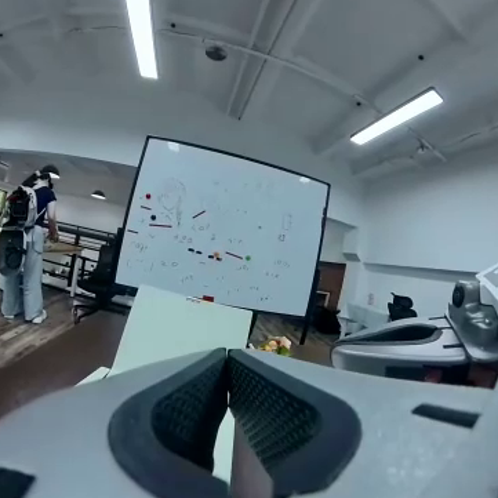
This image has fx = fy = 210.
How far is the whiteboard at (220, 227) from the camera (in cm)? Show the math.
Actual span ≈ 116.8 cm
Edges: (127, 208), (321, 248)
Span in the image = √((321 - 127)² + (248 - 208)²) = 198 px
Distance = focal length × actual span / span in the image = 210 × 116.8 / 198 = 123.9 cm
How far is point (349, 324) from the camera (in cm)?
297.3
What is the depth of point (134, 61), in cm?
238.8
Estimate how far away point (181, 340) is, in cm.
47.8
